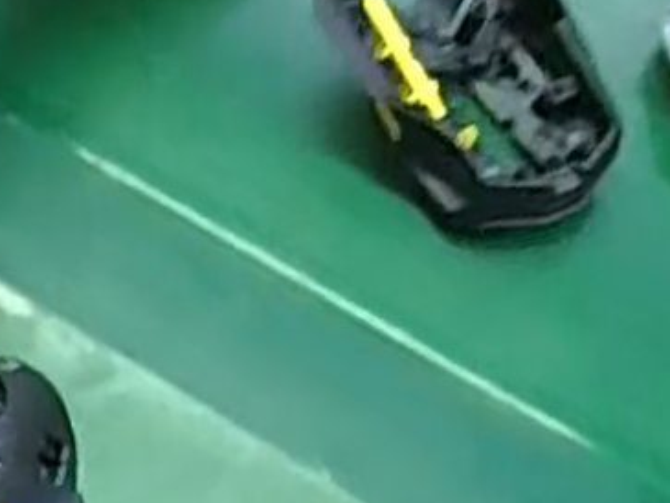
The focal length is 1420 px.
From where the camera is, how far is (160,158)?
45.7cm

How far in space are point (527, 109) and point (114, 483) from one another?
175mm

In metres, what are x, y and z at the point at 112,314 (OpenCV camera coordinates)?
(-0.065, 0.018, 0.412)

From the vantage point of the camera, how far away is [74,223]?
43.0cm

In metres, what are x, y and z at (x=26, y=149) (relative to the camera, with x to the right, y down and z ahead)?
(-0.095, -0.031, 0.438)

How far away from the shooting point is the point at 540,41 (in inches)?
17.84

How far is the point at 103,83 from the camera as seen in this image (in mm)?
472

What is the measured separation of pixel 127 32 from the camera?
48.5 cm

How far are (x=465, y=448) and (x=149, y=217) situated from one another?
0.389 feet

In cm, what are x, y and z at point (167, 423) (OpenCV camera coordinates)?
(-4.7, 4.8, 39.2)

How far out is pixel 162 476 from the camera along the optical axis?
1.265 ft

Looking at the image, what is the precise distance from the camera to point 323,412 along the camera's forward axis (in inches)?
15.49

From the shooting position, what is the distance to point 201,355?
0.40 m

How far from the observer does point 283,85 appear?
0.47 m
